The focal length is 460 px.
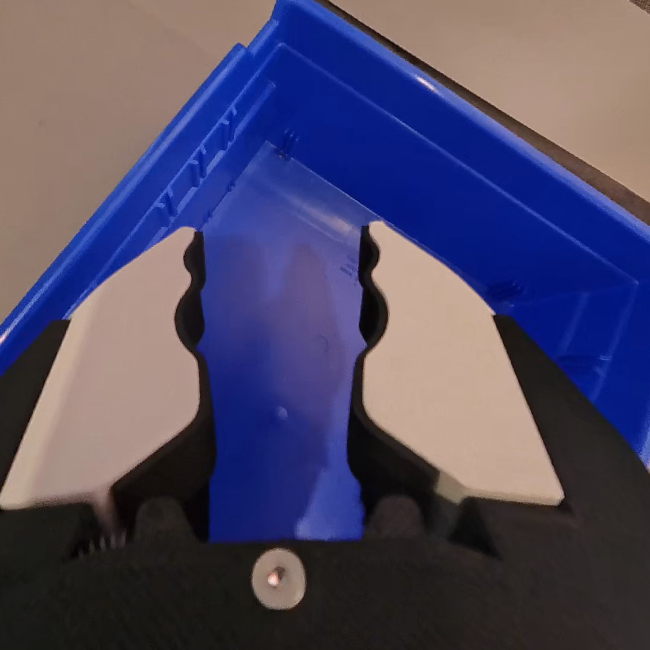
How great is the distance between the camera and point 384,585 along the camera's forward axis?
0.055 m

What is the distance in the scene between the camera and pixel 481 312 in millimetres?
99

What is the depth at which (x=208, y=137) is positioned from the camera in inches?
7.02

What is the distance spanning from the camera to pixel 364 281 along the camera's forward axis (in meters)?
0.126

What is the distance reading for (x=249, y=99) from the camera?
0.644 ft

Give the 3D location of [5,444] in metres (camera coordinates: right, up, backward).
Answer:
(-0.048, -0.017, -0.068)

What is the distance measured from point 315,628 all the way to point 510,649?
1.9 cm

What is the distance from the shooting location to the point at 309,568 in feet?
0.185

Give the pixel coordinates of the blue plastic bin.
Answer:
[481,181]

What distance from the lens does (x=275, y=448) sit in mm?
253

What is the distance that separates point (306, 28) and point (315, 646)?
0.199m

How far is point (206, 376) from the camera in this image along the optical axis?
0.081 meters

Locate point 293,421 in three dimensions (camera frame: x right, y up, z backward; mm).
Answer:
(-20, -48, -257)
